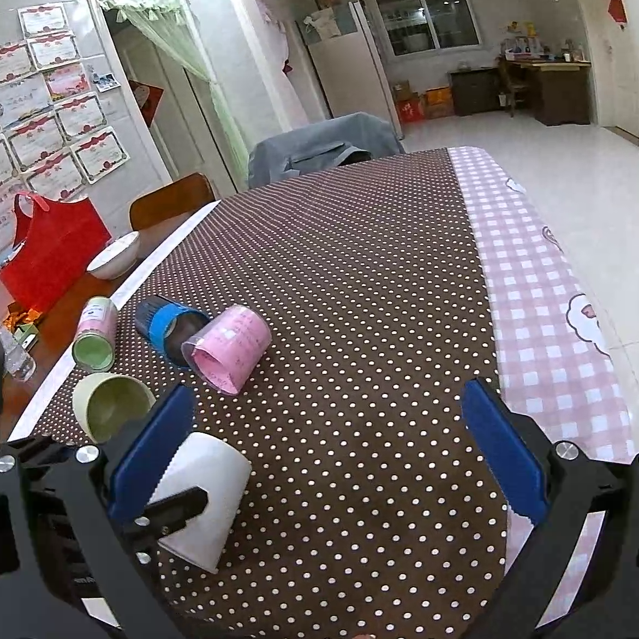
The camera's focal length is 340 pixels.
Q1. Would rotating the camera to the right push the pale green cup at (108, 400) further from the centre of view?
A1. yes

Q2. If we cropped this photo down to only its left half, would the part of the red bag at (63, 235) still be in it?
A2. yes

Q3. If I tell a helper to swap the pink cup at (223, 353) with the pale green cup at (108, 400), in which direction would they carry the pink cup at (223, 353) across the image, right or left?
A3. left

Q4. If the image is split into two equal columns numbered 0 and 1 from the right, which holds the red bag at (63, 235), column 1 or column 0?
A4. column 1

